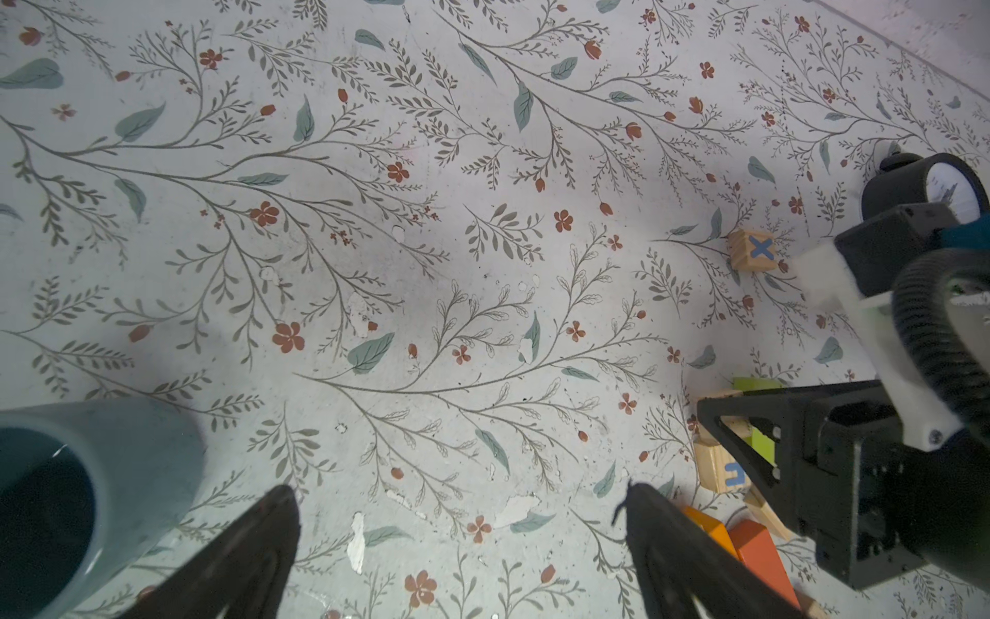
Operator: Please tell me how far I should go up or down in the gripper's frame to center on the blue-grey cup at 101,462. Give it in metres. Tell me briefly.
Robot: It's 0.021 m down in the gripper's frame.
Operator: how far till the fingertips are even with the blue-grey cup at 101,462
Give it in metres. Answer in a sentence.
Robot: The remaining forward travel before the fingers are even with the blue-grey cup at 101,462 is 0.033 m.
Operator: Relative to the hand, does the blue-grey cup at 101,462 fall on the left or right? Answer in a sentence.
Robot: The lateral correction needed for the blue-grey cup at 101,462 is to the left.
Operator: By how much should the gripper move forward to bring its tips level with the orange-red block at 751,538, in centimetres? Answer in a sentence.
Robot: The forward distance from the fingertips along the gripper's pointing direction to the orange-red block at 751,538 is 8.7 cm.
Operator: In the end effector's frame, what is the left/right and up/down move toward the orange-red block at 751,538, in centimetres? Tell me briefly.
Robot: It's 20.3 cm to the right and 16.0 cm down.
